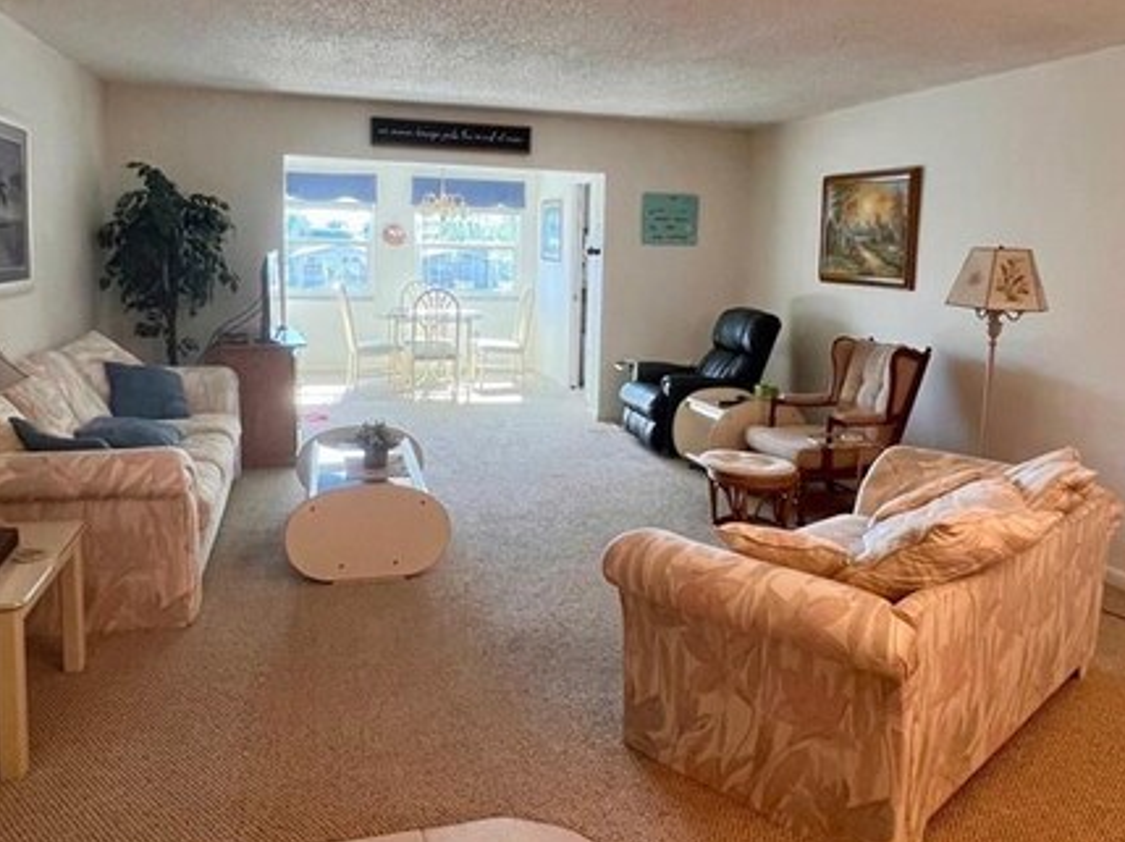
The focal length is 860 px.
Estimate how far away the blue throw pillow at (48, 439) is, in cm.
318.3
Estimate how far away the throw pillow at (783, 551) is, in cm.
228.7
